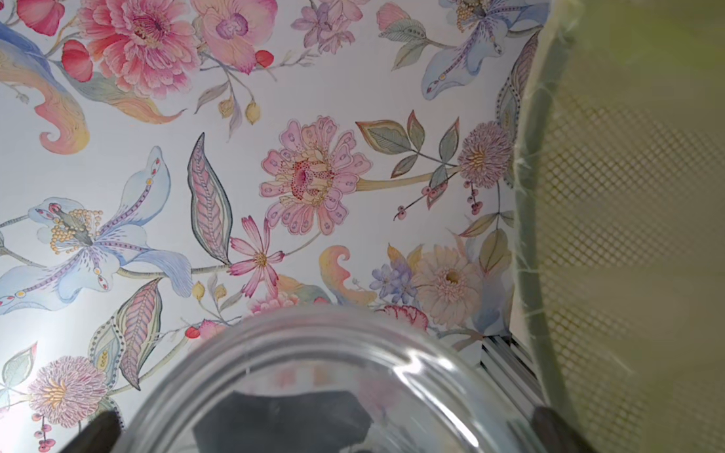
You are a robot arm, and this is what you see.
<question>The surface at (61, 345) is how far from the camera?</question>
<answer>21.4 inches, roughly.</answer>
<question>The surface at (415, 117) is how far from the camera?</question>
<answer>23.3 inches, roughly.</answer>
<question>The surface at (705, 422) is how far from the camera?</question>
<answer>7.2 inches, roughly.</answer>
<question>The surface at (558, 279) is how far from the camera?</question>
<answer>7.6 inches, roughly.</answer>
<question>The surface at (535, 399) is how far from the camera?</question>
<answer>25.6 inches, roughly.</answer>
<question>The surface at (668, 426) is how far from the camera?</question>
<answer>7.1 inches, roughly.</answer>
